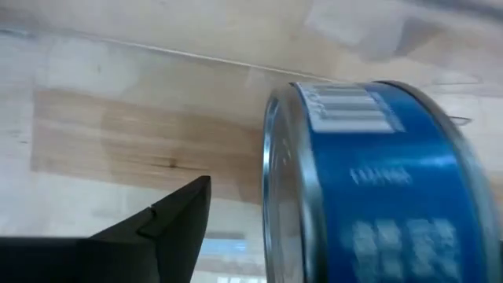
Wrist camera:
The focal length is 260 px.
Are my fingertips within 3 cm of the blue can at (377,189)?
No

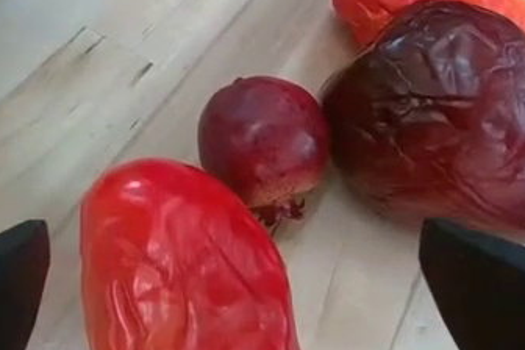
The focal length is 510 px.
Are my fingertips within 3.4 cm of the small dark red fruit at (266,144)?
No

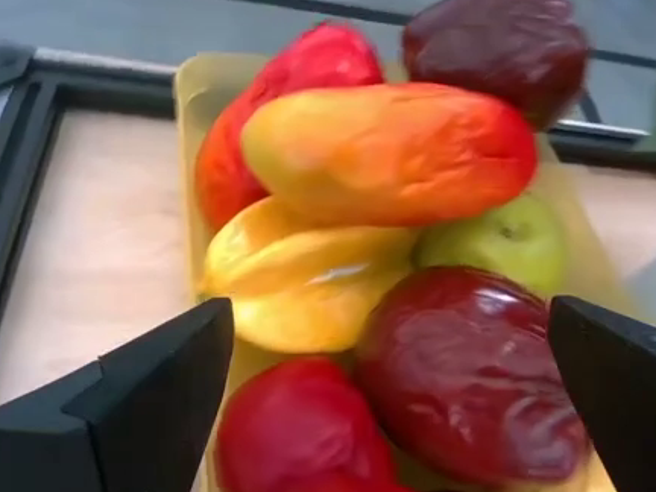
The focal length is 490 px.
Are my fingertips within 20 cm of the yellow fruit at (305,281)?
Yes

